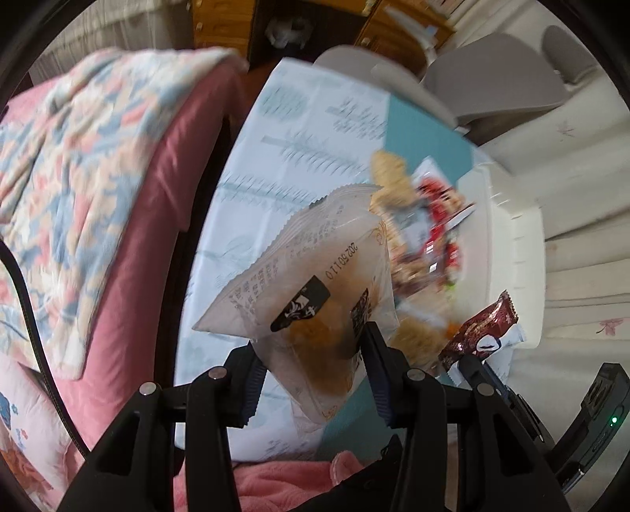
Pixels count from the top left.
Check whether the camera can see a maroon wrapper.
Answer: Yes.
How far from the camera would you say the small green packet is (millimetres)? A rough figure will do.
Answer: I can't tell, because I don't see any small green packet.
